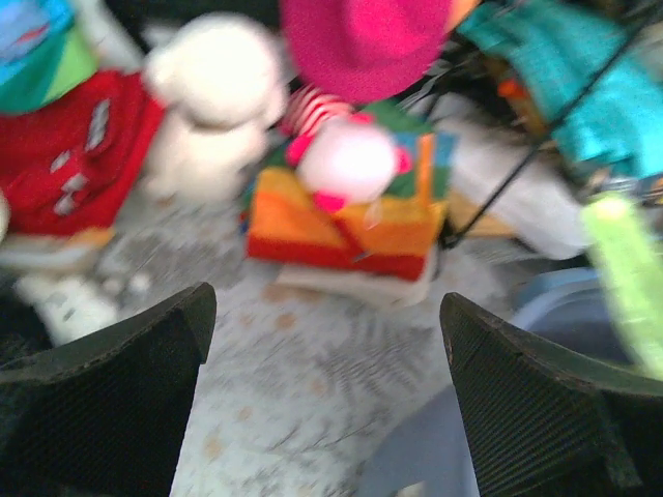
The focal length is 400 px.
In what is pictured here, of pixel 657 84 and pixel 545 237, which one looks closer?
pixel 657 84

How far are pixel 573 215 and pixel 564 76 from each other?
0.192 m

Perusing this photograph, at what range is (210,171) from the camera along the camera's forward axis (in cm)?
46.7

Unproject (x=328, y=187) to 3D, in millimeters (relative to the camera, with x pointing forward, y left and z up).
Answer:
(494, 3, 82)

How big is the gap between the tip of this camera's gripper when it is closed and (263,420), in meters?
0.296

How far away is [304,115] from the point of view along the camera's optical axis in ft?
1.724

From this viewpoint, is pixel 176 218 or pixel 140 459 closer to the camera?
pixel 140 459

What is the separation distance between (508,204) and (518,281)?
11.3cm

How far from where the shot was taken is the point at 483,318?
11.4cm

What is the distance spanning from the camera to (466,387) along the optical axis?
0.122 meters

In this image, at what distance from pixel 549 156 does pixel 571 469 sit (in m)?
0.535

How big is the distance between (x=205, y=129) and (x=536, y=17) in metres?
0.383

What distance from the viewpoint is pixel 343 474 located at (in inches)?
15.24

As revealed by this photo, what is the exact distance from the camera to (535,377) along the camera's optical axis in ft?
0.269

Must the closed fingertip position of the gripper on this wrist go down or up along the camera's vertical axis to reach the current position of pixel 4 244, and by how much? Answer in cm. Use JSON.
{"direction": "up", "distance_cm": 2.4}

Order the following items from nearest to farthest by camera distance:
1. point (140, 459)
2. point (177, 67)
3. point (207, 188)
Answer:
point (140, 459) → point (177, 67) → point (207, 188)

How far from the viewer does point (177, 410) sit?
118 millimetres

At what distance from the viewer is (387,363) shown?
18.21 inches

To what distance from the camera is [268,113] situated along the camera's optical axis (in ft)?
1.540

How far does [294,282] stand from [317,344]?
78 millimetres

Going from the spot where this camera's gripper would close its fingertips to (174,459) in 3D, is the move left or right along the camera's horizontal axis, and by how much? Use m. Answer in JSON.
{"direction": "left", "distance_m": 0.045}

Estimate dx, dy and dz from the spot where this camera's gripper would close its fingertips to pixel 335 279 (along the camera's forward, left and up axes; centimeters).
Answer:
(31.8, -0.6, -1.2)

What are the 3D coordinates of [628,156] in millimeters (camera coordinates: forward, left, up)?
(381, -285, 94)

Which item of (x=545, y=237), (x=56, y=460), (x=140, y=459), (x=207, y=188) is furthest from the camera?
(x=545, y=237)

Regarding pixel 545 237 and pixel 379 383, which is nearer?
pixel 379 383

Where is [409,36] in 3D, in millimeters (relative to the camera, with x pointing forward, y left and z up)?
(373, -73, 205)

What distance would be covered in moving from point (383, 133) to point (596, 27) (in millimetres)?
252
